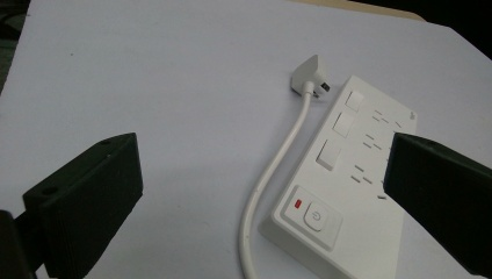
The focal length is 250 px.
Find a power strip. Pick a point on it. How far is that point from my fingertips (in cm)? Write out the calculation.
Where the fingertips would meet: pixel (268, 154), depth ≈ 11.2 cm
Power strip: pixel (333, 223), depth ≈ 16.1 cm
Ahead = object depth - fingertip depth = 16.1 - 11.2 = 4.9 cm
Right of the fingertips ≈ 4.6 cm
Down from the fingertips ≈ 4.8 cm
Straight-line distance = sqrt(ahead^2 + right^2 + down^2) = sqrt(4.9^2 + 4.6^2 + 4.8^2) = 8.3 cm
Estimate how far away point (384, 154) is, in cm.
21.8
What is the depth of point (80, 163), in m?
0.070
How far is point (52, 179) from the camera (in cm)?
6.1
